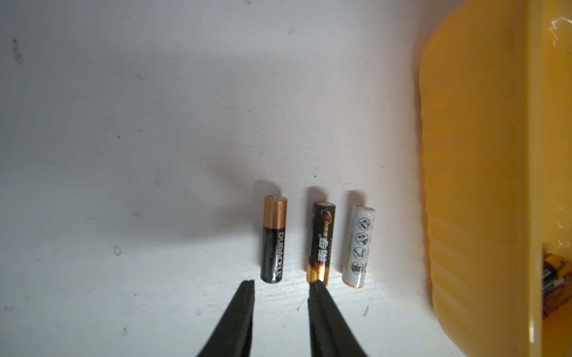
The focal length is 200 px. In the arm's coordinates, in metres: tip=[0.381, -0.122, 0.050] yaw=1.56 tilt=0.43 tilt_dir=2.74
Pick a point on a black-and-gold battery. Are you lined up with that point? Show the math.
Black-and-gold battery: at (321, 241)
Where the gripper would land: (276, 261)
Offset right in the picture ≈ 0.028 m
Offset up in the picture ≈ 0.010 m
Picture right, in the arm's axes = (cos(yaw), sin(yaw)) = (cos(1.56), sin(1.56)) = (0.011, 1.000)
Picture up, in the arm's axes = (-sin(yaw), cos(yaw)) = (-1.000, 0.011)
Move = offset right · picture right + offset up · picture up = 0.028 · (0.011, 1.000) + 0.010 · (-1.000, 0.011) = (-0.010, 0.028) m
New position = tip + move = (0.381, -0.122) + (-0.010, 0.028) = (0.371, -0.094) m
Distance to move = √((-0.010)² + 0.028²) = 0.030 m
Lined up (within 0.02 m)? 0.030 ≥ 0.02, so no
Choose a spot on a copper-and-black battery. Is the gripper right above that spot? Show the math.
Copper-and-black battery: at (273, 244)
Where the gripper would land: (276, 261)
Offset right in the picture ≈ -0.002 m
Offset up in the picture ≈ 0.011 m
Picture right, in the arm's axes = (cos(yaw), sin(yaw)) = (cos(1.56), sin(1.56)) = (0.011, 1.000)
Picture up, in the arm's axes = (-sin(yaw), cos(yaw)) = (-1.000, 0.011)
Move = offset right · picture right + offset up · picture up = -0.002 · (0.011, 1.000) + 0.011 · (-1.000, 0.011) = (-0.011, -0.002) m
New position = tip + move = (0.381, -0.122) + (-0.011, -0.002) = (0.370, -0.124) m
Distance to move = √((-0.011)² + (-0.002)²) = 0.011 m
Lined up (within 0.02 m)? 0.011 < 0.02, so yes
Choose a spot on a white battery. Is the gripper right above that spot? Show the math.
White battery: at (359, 245)
Where the gripper would land: (276, 261)
Offset right in the picture ≈ 0.052 m
Offset up in the picture ≈ 0.007 m
Picture right, in the arm's axes = (cos(yaw), sin(yaw)) = (cos(1.56), sin(1.56)) = (0.011, 1.000)
Picture up, in the arm's axes = (-sin(yaw), cos(yaw)) = (-1.000, 0.011)
Move = offset right · picture right + offset up · picture up = 0.052 · (0.011, 1.000) + 0.007 · (-1.000, 0.011) = (-0.006, 0.052) m
New position = tip + move = (0.381, -0.122) + (-0.006, 0.052) = (0.375, -0.070) m
Distance to move = √((-0.006)² + 0.052²) = 0.052 m
Lined up (within 0.02 m)? 0.052 ≥ 0.02, so no
